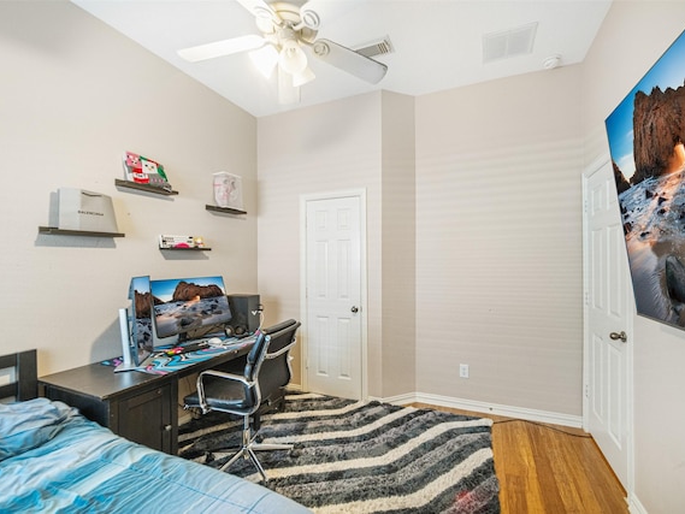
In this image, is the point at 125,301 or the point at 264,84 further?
the point at 264,84

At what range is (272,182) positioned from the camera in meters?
3.44

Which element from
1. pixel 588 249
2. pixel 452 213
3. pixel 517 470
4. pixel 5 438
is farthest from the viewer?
pixel 452 213

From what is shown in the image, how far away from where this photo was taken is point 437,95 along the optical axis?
293 centimetres

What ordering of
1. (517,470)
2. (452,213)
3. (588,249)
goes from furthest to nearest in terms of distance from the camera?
(452,213) → (588,249) → (517,470)

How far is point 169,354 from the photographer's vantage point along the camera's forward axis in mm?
2137

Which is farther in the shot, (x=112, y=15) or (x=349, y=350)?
(x=349, y=350)

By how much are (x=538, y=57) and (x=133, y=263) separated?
3.56 meters

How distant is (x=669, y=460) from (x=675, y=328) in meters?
0.65

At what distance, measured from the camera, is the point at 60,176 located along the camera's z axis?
6.30 ft

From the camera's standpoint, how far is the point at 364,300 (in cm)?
294

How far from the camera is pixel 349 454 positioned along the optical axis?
2.14 m

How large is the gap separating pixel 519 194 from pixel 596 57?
105cm

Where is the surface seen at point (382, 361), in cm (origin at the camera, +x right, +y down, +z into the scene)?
(39, 101, 289)

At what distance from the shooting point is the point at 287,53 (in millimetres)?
1715

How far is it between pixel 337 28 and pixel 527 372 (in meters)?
3.14

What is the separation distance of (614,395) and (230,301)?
9.77 feet

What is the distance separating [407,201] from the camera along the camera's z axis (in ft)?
9.78

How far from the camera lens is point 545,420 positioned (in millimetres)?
2511

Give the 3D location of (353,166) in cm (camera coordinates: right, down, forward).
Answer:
(11, -90, 302)

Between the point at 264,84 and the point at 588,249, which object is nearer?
the point at 588,249

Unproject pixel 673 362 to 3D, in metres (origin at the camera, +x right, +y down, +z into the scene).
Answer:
(1.46, 0.47, 1.28)

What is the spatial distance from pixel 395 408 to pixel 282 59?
9.39ft
